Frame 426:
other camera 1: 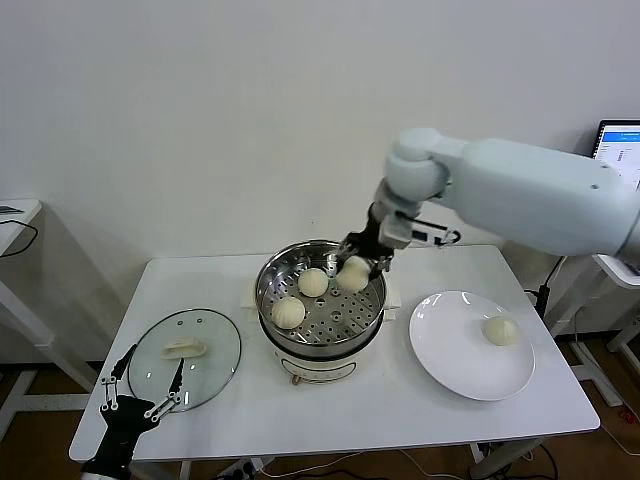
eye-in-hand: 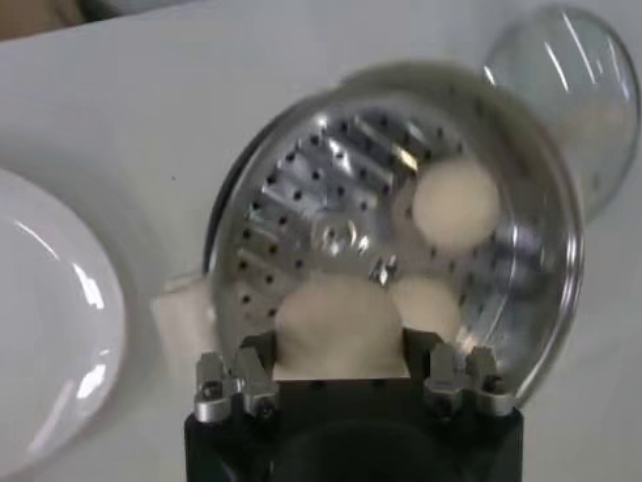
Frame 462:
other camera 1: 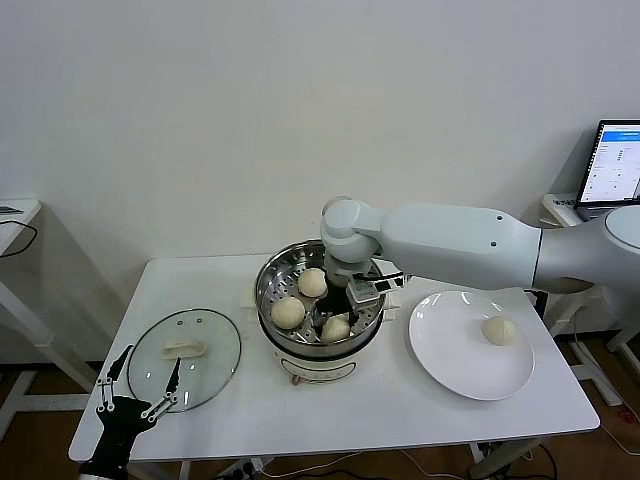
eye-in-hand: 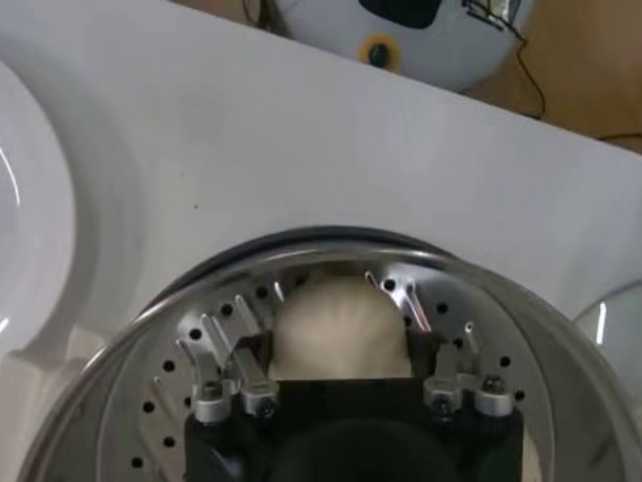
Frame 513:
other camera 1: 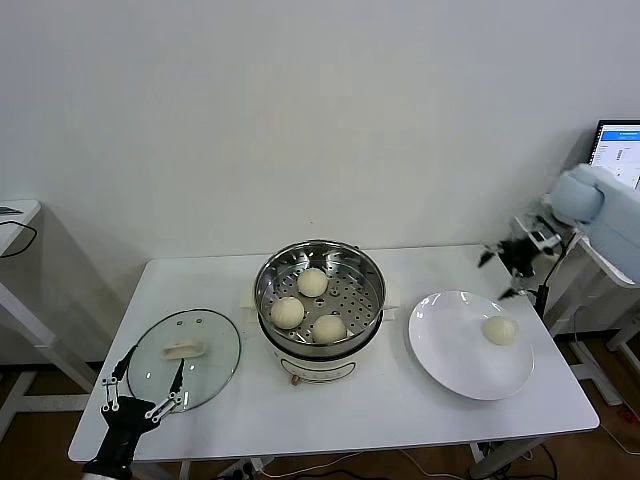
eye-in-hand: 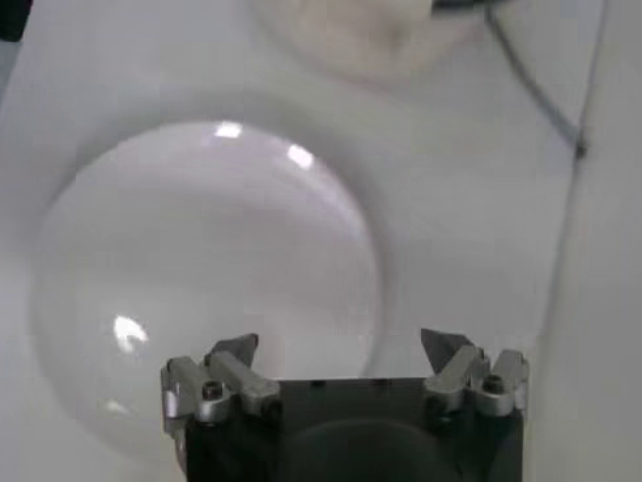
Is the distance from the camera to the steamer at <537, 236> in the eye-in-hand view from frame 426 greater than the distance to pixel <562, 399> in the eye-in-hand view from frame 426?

no

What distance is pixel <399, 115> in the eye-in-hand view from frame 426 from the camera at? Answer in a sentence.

From the lens, pixel <399, 115> in the eye-in-hand view from frame 426 is about 35.3 centimetres away.

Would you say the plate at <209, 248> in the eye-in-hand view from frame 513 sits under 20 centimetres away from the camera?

no

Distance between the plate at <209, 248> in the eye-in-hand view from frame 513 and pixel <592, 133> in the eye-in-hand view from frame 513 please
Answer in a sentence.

distance from the plate at <209, 248> in the eye-in-hand view from frame 513 to pixel <592, 133> in the eye-in-hand view from frame 513 is roughly 45.7 centimetres

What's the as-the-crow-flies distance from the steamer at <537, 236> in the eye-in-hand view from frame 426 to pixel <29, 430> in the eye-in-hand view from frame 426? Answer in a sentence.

A string stretched from the steamer at <537, 236> in the eye-in-hand view from frame 426 to pixel <29, 430> in the eye-in-hand view from frame 426 would measure 53.4 centimetres.

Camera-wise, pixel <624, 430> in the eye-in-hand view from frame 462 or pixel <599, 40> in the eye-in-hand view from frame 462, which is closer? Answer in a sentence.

Comparing how far pixel <624, 430> in the eye-in-hand view from frame 462 and pixel <599, 40> in the eye-in-hand view from frame 462 are from the camera, the nearer is pixel <624, 430> in the eye-in-hand view from frame 462.

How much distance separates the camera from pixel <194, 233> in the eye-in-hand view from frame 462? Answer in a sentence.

The depth of pixel <194, 233> in the eye-in-hand view from frame 462 is 38.7 centimetres.

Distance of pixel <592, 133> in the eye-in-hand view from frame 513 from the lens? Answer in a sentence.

The camera is separated from pixel <592, 133> in the eye-in-hand view from frame 513 by 50.2 centimetres.

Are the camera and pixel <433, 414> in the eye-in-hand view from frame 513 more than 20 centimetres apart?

no

